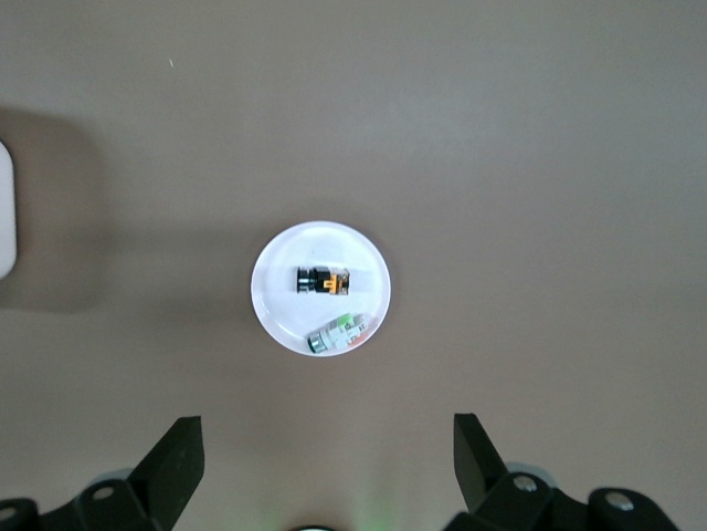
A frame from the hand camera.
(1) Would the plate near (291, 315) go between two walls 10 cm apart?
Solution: no
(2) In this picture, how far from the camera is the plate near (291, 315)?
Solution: Depth: 58.9 cm.
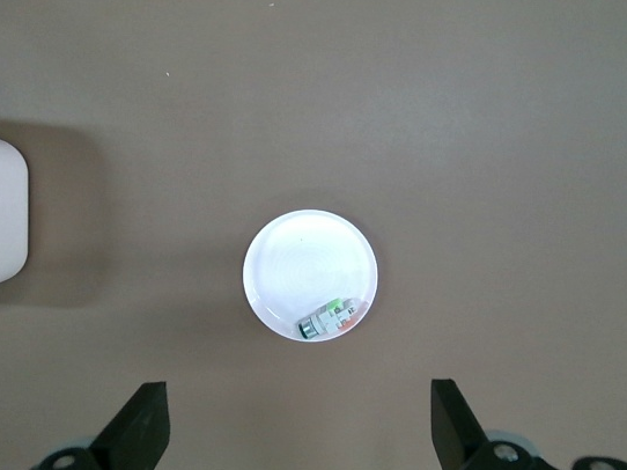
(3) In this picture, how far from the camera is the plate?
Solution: Depth: 63.0 cm.
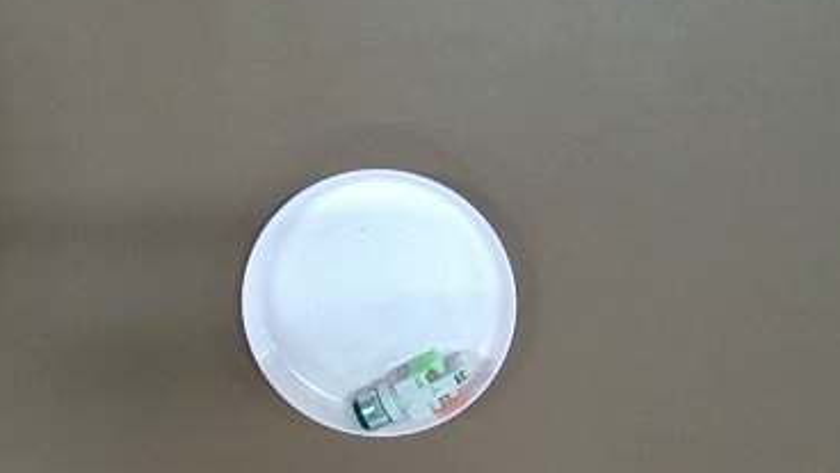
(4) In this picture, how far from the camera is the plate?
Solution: Depth: 61.0 cm.
